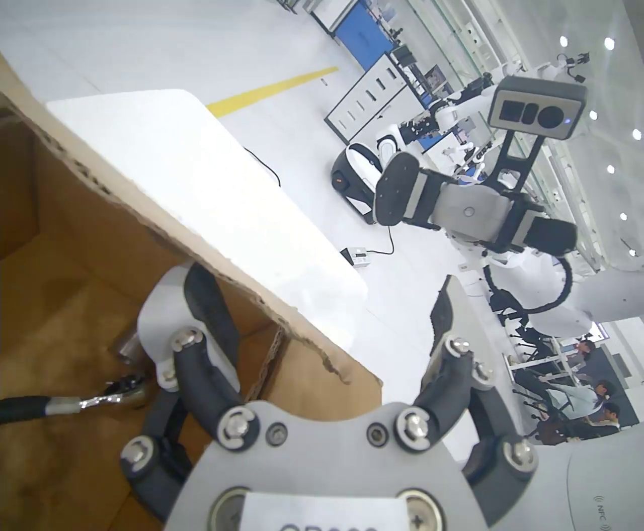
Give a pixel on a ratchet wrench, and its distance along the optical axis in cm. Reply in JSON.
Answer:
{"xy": [113, 399], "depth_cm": 19.3}

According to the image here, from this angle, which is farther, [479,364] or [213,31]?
[213,31]

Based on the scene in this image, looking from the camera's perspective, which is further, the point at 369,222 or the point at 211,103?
the point at 369,222

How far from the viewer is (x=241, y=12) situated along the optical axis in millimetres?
2361

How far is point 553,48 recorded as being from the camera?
4202mm

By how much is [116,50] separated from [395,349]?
7.892ft

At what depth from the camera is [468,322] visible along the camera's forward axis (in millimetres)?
88

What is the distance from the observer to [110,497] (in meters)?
0.178

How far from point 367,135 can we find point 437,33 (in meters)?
4.635

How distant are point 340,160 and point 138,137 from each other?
1.813 meters

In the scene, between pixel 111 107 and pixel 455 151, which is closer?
pixel 111 107

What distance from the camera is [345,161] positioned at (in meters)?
1.899

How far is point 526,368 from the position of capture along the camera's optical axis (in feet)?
11.967

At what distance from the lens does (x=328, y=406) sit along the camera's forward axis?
18.8 centimetres

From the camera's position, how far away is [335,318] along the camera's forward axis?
0.489 metres

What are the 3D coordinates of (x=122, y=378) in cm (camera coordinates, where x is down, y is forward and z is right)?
(10.4, 21.1, -18.9)

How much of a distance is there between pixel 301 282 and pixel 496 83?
2.008 metres

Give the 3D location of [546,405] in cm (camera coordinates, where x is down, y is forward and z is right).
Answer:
(192.1, 305.4, 300.8)
